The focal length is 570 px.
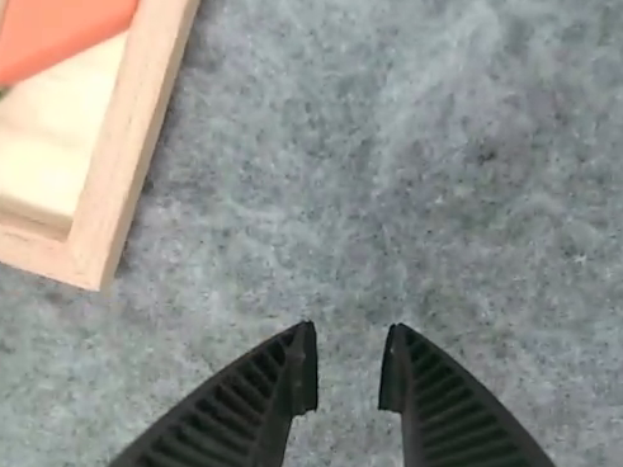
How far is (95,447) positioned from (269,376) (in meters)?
0.063

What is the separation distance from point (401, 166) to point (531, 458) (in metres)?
0.076

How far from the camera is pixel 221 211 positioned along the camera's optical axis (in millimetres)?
143

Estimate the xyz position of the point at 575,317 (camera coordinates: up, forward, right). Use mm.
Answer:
(-22, 145, 68)

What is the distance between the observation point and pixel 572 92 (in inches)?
5.45

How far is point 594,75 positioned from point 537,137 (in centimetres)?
2.0

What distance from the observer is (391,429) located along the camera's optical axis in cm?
14.7

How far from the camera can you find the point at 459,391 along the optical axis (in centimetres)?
10.4

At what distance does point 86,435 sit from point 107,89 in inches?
3.38

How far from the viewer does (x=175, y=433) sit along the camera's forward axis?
0.096 m

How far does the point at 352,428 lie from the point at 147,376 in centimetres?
5.4

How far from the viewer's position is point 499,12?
0.448ft

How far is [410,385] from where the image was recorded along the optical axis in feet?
0.352

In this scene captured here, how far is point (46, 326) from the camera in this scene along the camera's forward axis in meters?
0.147

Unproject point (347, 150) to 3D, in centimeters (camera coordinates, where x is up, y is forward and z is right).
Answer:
(2.0, 14.1, 0.9)

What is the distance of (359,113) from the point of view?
140mm

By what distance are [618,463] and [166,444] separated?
0.401 feet

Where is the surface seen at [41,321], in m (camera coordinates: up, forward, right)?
(-0.022, 0.147, -0.067)
